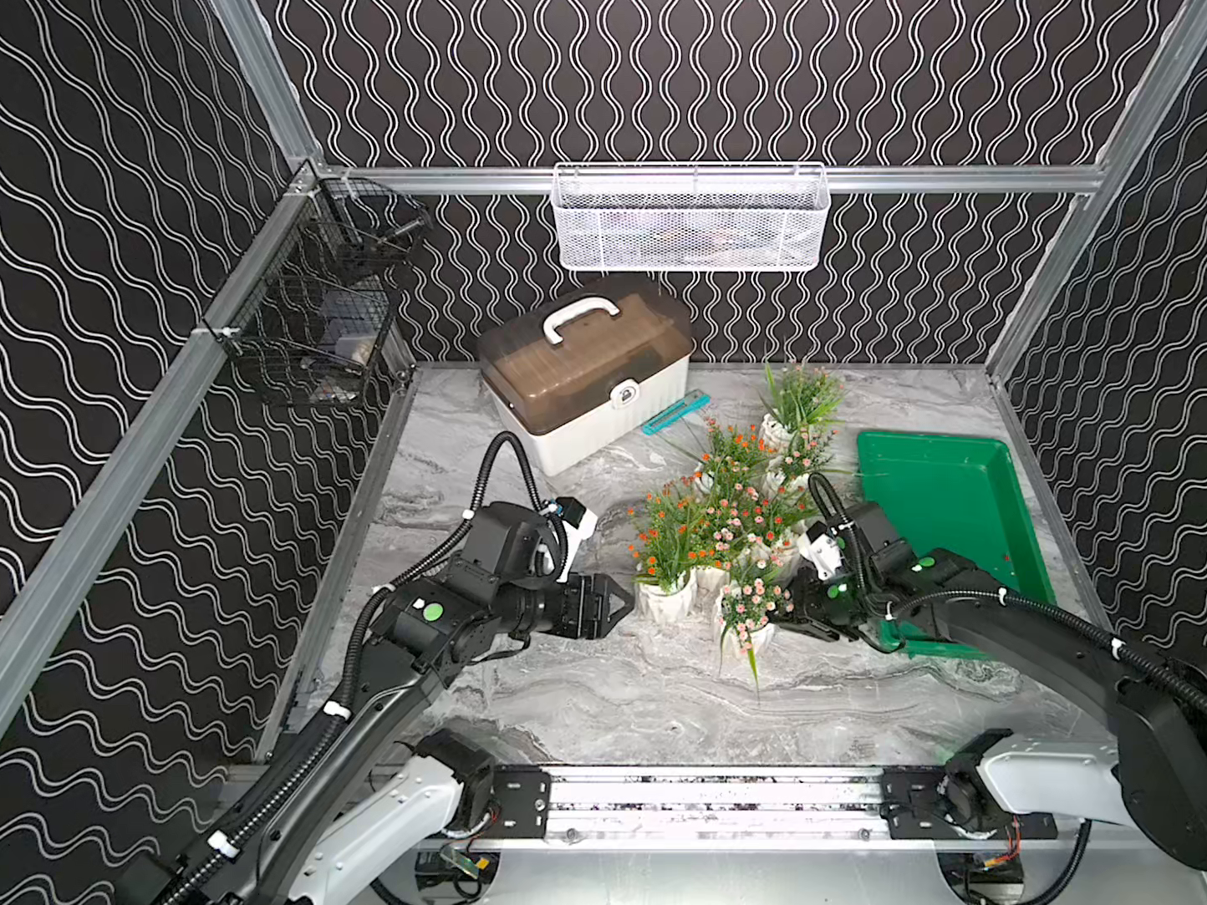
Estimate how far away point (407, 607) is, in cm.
51.9
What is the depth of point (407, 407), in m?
1.180
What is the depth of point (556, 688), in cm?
84.9
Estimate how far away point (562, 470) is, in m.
1.057
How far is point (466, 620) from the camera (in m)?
0.515
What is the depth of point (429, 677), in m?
0.492
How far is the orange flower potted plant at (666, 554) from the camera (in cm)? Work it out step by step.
Physical size ~ 19.1 cm
Opposite edges: (666, 485), (666, 622)
Apparent size = 622 - 485 = 137 px
Focal length ~ 620 px
Distance = focal length * physical size / apparent size = 620 * 19.1 / 137 = 86.4 cm
